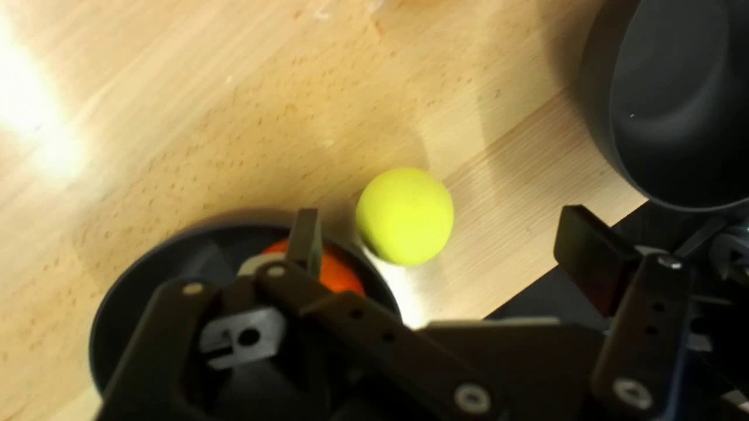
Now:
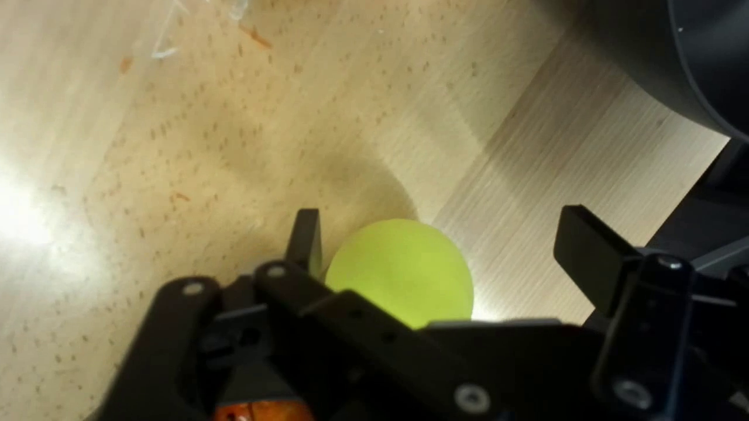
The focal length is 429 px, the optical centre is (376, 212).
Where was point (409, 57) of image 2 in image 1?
[461, 71]
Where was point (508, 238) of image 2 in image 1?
[481, 214]
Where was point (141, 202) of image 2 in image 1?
[268, 101]
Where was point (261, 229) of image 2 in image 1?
[330, 148]
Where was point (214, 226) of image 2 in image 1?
[304, 134]
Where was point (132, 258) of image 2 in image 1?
[246, 135]
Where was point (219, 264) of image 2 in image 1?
[295, 160]
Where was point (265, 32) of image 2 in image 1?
[383, 25]
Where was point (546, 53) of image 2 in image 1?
[545, 100]
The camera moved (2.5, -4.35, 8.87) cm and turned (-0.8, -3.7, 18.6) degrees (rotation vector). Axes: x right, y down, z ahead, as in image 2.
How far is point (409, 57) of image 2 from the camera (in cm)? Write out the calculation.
Match in image 1: (461, 71)
Lens distortion: small
Without the rotation = (461, 71) rotated by (0.8, 3.7, -18.6) degrees = (439, 38)
Disparity in x = 439 - 409 = 30 px
Pixels from centre = 439 - 376 = 63 px
Depth = (focal length · move right - pixels from centre · move ahead) / disparity = (429 · 2.5 - 63 · 8.87) / 30 = (1072.5 - 558.81) / 30 = 513.69 / 30 = 17.1 cm
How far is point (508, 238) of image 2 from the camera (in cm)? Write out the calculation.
Match in image 1: (481, 214)
Lens distortion: small
Without the rotation = (481, 214) rotated by (0.8, 3.7, -18.6) degrees = (505, 169)
Disparity in y = 169 - 238 = -69 px
Pixels from centre = 169 - 212 = -43 px
Depth = (focal length · move down - pixels from centre · move ahead) / disparity = (429 · (-4.35) - (-43) · 8.87) / (-69) = (-1866.15 - (-381.41)) / (-69) = -1484.74 / (-69) = 21.5 cm
